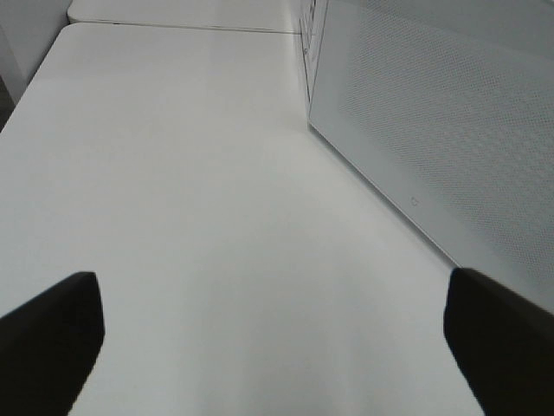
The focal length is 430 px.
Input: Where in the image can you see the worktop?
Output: (216, 217)
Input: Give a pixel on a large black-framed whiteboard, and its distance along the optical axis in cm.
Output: This image doesn't seem to have a large black-framed whiteboard in it.
